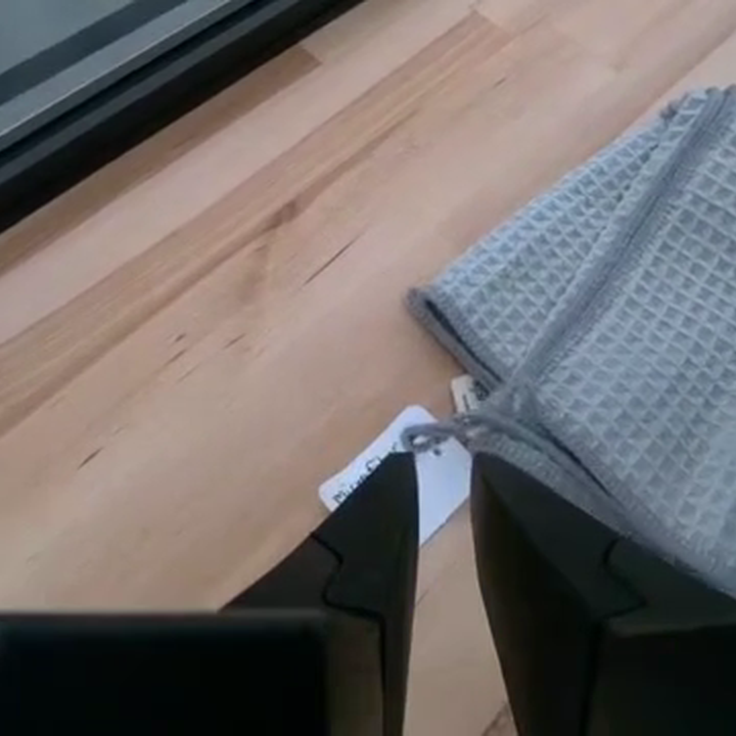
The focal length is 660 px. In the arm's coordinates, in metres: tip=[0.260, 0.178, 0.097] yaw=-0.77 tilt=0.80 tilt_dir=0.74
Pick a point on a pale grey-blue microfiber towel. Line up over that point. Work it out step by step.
Pale grey-blue microfiber towel: pixel (677, 326)
Spot straight below the gripper: (400, 585)
Error right in the image: about 0.098 m
Error up in the image: about 0.086 m
Image right, in the arm's axes = (cos(yaw), sin(yaw)) = (cos(-0.77), sin(-0.77)) = (0.718, -0.696)
Image up, in the arm's axes = (-sin(yaw), cos(yaw)) = (0.696, 0.718)
Move = error right * image right + error up * image up = 0.098 * (0.718, -0.696) + 0.086 * (0.696, 0.718) = (0.130, -0.006) m
Target = tip + move = (0.260, 0.178) + (0.130, -0.006) = (0.390, 0.172) m
Length of the move = sqrt(0.130^2 + (-0.006)^2) = 0.130 m
Lined up to begin with (within 0.02 m)? 0.130 >= 0.02, so no
